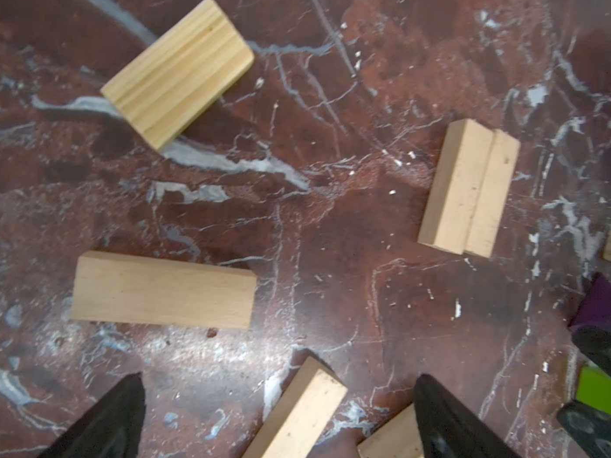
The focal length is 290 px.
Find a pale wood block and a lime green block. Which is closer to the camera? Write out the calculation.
Pale wood block: at (128, 289), depth ≈ 12.5 cm
Lime green block: at (602, 393), depth ≈ 24.8 cm
Comparison: 12.5 < 24.8
Answer: pale wood block
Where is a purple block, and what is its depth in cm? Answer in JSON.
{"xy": [605, 311], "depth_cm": 24.0}
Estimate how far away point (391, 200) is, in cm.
18.2
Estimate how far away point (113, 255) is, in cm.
12.7
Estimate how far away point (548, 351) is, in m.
0.247
